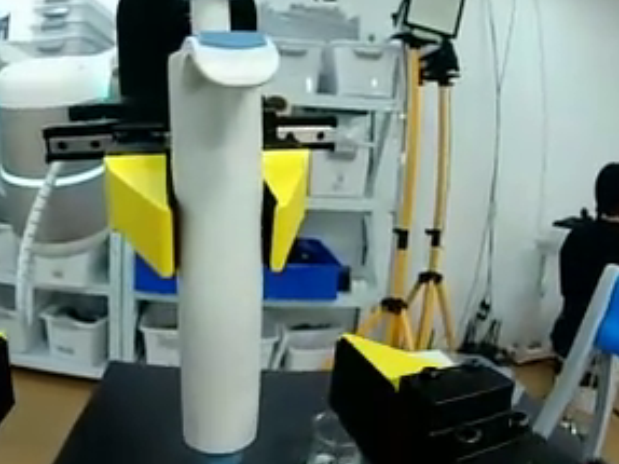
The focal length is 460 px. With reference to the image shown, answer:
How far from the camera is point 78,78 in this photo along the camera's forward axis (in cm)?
29.8

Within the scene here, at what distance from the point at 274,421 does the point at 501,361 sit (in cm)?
236.2

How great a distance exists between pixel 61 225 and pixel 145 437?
323mm

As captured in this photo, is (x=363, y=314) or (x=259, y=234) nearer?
(x=259, y=234)

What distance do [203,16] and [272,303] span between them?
1798 mm

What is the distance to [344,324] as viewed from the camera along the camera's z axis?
2330 millimetres

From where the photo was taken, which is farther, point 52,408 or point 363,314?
point 363,314

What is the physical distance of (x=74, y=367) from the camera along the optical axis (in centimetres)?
182.5

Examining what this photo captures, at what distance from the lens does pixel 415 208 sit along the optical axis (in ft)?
8.153

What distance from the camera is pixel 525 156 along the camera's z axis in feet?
8.602

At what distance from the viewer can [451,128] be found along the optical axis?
8.178 feet

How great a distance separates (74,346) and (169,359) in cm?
43.7

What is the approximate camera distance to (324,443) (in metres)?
0.432

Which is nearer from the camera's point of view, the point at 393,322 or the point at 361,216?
the point at 393,322

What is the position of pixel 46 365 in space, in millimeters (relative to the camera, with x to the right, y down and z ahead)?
(-1175, 665, 1803)

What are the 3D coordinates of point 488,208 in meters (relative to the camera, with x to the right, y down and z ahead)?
(1.094, -0.112, 2.602)

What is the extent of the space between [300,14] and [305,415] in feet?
7.066

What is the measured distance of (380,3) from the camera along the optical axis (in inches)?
91.72

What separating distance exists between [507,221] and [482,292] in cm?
44.8

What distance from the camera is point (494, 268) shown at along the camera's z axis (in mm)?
2670

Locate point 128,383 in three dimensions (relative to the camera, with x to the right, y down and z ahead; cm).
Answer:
(-26.5, 24.1, 63.7)

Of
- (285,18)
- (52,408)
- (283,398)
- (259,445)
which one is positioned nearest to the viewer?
(259,445)

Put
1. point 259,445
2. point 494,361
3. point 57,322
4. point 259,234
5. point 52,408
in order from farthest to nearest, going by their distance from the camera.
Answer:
point 494,361
point 57,322
point 52,408
point 259,445
point 259,234
